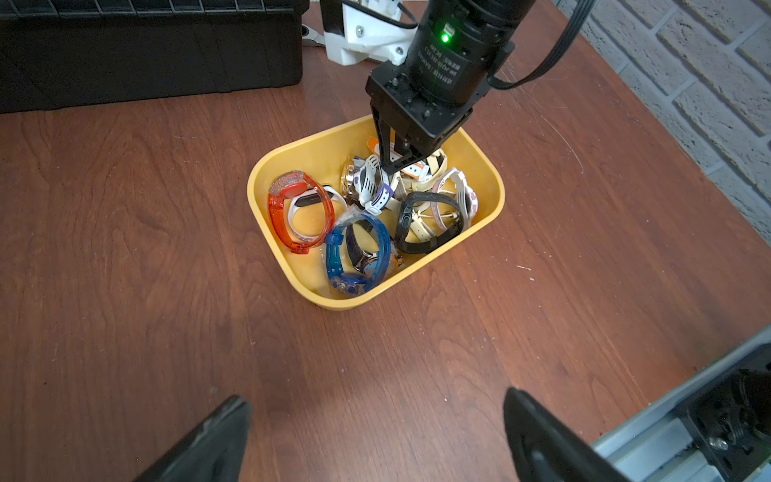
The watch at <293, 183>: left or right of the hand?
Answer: Left.
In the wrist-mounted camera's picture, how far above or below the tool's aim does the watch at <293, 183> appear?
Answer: Up: 19 mm.
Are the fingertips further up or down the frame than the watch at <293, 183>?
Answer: Down.
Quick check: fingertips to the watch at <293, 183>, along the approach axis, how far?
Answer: Approx. 199 mm.
